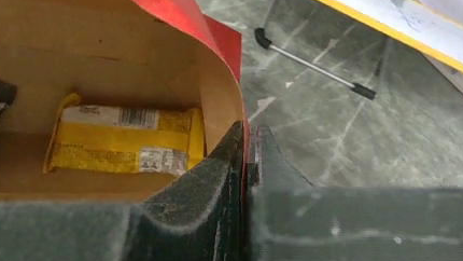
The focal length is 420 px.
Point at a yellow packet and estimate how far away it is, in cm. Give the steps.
Pixel: (112, 139)
Edge pixels: (124, 172), (126, 108)
Size in pixels = √((126 - 124)² + (172 - 108)²) = 64 px
Physical size ≈ 4.8 cm
Depth = focal length × physical size / size in pixels = 420 × 4.8 / 64 = 31.5 cm
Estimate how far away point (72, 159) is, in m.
0.304
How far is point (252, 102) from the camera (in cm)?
42.6
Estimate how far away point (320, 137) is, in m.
0.434
